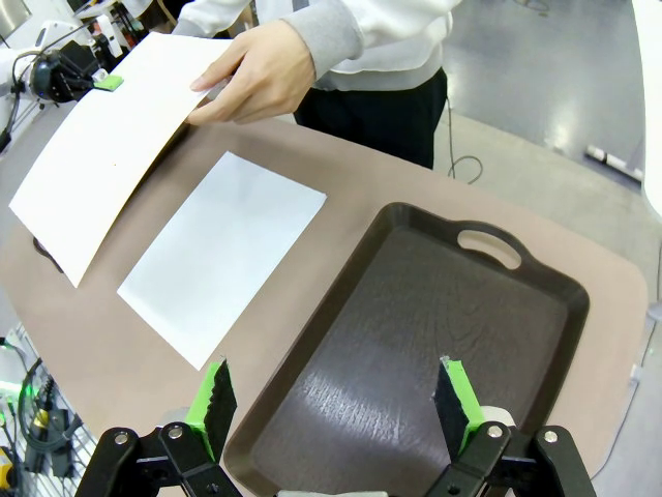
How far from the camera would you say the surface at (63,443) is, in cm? It's about 53.1 centimetres away.
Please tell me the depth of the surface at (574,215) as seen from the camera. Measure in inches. Estimated at 54.4 inches.
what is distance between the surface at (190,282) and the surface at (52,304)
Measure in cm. 32.3 centimetres or so.
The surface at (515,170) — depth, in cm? Looks like 153.4 centimetres.
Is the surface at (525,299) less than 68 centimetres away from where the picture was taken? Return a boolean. true
